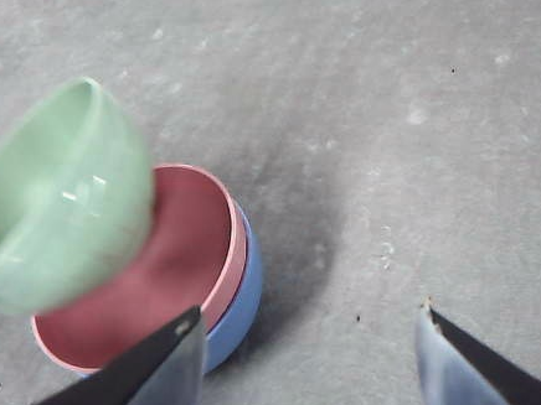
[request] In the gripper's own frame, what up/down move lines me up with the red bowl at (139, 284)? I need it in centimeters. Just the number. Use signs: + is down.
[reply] 13.1
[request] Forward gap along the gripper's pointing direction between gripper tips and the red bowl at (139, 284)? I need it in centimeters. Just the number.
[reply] 26.0
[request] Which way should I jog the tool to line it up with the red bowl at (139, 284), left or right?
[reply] left
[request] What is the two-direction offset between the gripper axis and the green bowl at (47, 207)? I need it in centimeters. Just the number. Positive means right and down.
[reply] [-12.7, 2.3]
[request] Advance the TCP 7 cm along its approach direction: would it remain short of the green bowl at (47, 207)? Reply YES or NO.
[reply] YES
